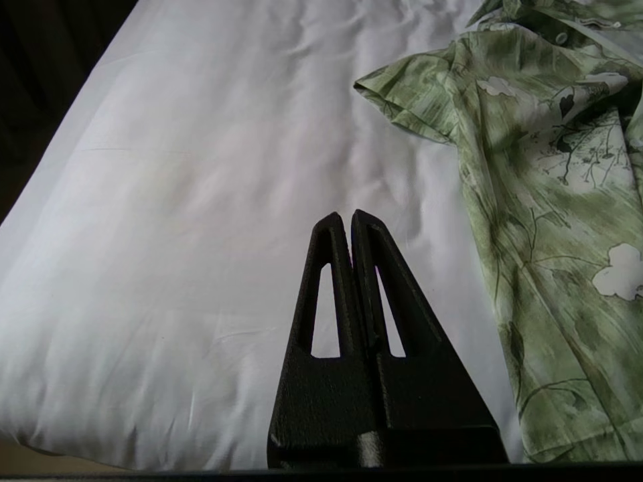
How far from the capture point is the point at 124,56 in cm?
42.5

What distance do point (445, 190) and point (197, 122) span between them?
225 mm

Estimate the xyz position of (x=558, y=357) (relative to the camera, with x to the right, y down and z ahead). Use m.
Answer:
(0.155, 0.077, 0.291)

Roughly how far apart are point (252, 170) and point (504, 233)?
20.5cm

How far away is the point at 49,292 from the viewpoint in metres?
0.27

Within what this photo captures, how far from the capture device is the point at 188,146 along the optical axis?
364 mm

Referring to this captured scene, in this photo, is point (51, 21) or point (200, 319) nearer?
point (200, 319)

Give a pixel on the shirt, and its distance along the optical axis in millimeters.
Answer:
(583, 201), 375 millimeters

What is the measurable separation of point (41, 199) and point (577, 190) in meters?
0.43

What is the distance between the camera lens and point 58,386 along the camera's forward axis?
0.806 feet

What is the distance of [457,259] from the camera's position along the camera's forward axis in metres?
0.33

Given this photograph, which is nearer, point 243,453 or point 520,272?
point 243,453

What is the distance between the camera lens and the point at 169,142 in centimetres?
36.3

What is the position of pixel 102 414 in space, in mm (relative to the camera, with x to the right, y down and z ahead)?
(-126, 99, 243)

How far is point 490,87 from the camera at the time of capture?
0.41 meters

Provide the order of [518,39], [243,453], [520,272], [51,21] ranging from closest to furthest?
[243,453], [520,272], [518,39], [51,21]

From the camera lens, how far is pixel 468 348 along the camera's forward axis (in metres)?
0.30

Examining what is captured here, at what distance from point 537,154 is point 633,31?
31.3 cm
